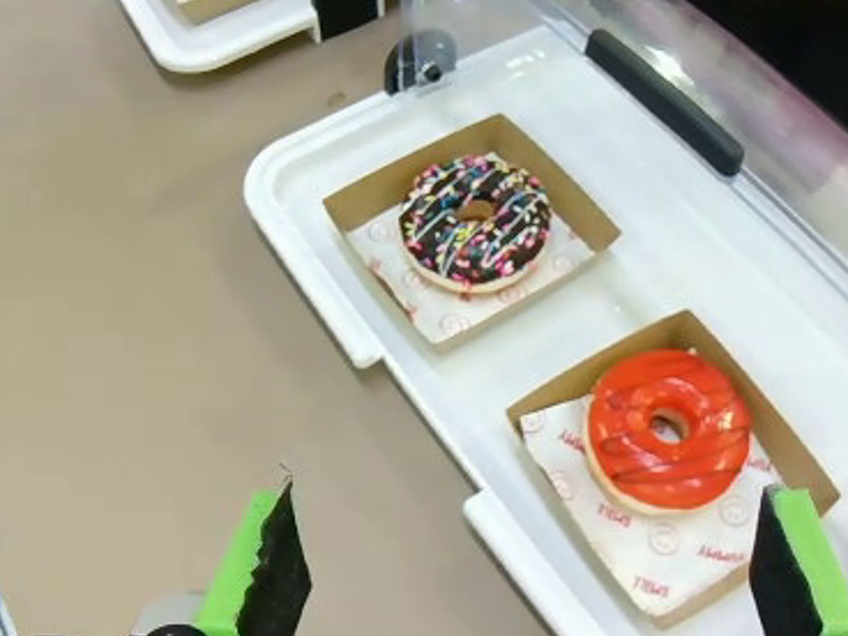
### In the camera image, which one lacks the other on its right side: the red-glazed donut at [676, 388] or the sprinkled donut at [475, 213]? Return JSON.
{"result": "the red-glazed donut"}

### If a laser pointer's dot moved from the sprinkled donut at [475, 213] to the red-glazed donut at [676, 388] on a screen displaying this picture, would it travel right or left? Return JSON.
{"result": "right"}

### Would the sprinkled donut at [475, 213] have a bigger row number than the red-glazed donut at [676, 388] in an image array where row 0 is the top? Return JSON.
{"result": "no"}

